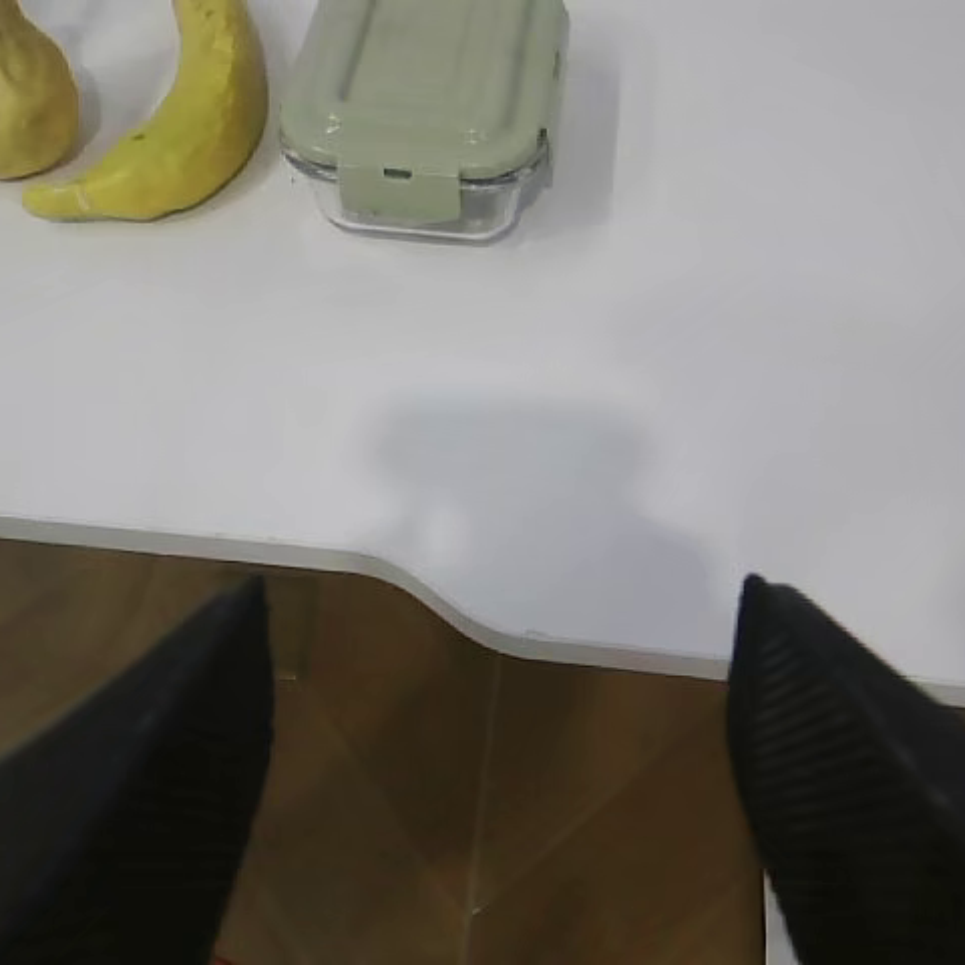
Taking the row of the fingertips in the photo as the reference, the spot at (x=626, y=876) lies below it.
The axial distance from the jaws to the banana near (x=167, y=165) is 31.5 centimeters.
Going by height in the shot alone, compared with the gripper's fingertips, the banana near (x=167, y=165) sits higher.
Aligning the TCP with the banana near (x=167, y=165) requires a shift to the left.
